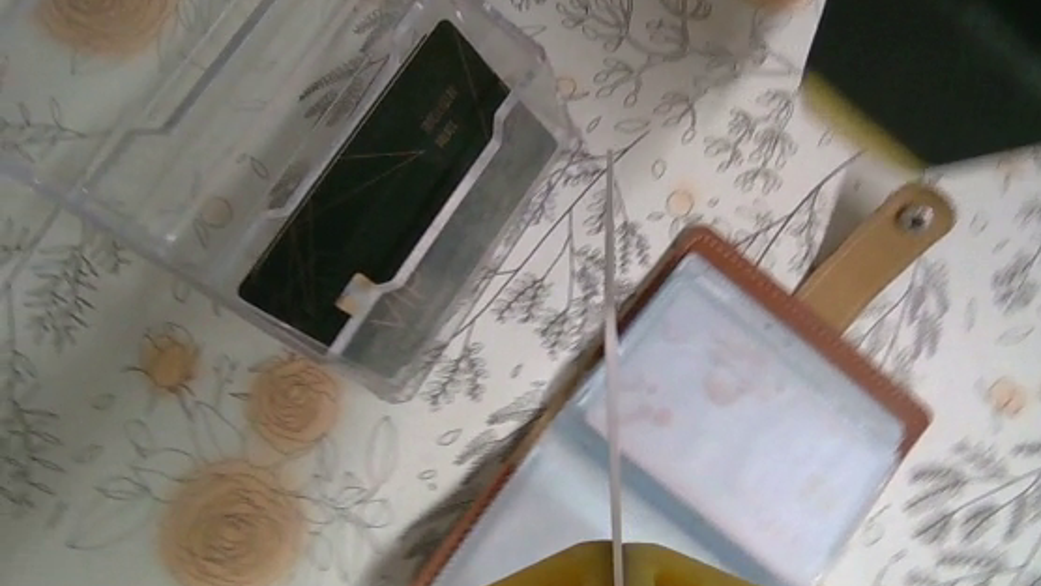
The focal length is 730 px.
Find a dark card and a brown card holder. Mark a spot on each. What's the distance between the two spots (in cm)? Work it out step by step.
Dark card: pixel (414, 146), depth ~ 20.0 cm
Brown card holder: pixel (912, 218), depth ~ 23.6 cm
Difference in the image plane ~ 15.3 cm
Depth difference = 23.6 - 20.0 = 3.6 cm
Distance = sqrt(difference in the image plane**2 + depth difference**2) = sqrt(15.3**2 + 3.6**2) = 15.7 cm
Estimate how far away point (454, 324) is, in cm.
23.1
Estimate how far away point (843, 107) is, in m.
0.157
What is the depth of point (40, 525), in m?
0.210
